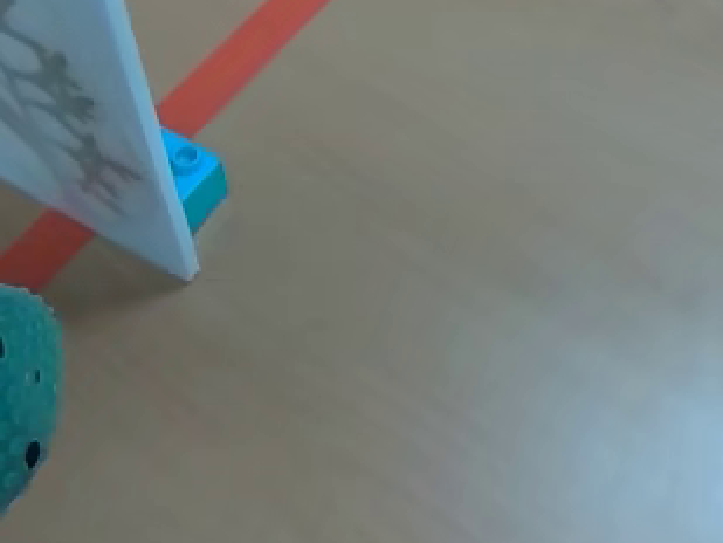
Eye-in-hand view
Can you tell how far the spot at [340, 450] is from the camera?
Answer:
29.7 centimetres
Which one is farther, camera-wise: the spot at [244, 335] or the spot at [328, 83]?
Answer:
The spot at [328, 83]
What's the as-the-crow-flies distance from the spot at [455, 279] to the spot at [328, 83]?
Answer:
9.9 centimetres
